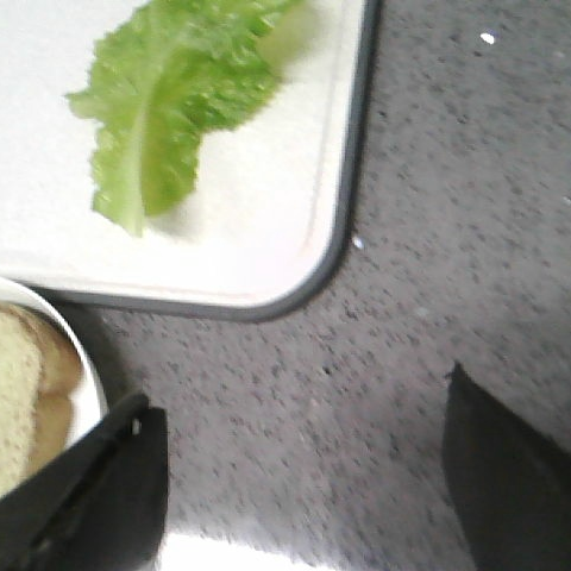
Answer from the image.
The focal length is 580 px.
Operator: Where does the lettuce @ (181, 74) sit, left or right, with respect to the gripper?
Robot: From what I can see, left.
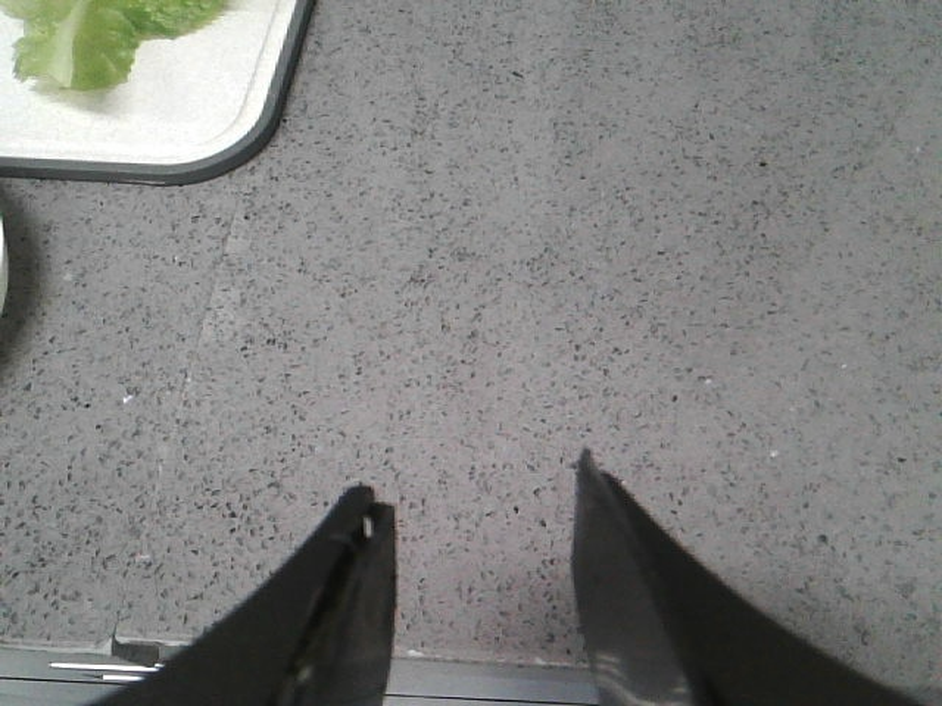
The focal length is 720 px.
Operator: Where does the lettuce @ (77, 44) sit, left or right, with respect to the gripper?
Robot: From what I can see, left.
